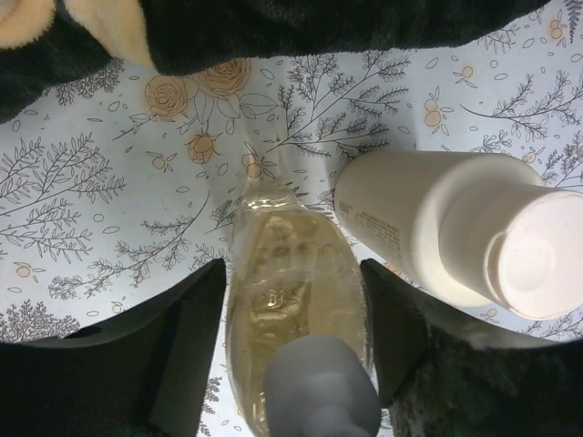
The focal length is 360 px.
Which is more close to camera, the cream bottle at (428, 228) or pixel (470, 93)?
The cream bottle at (428, 228).
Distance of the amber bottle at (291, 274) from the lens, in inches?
About 5.5 in.
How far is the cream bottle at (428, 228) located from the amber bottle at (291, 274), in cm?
About 5.9 cm.
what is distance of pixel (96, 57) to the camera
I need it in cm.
About 15.5 cm.
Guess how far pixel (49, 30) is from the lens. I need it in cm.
About 13.5 cm.
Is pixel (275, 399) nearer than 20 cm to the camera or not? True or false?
True.
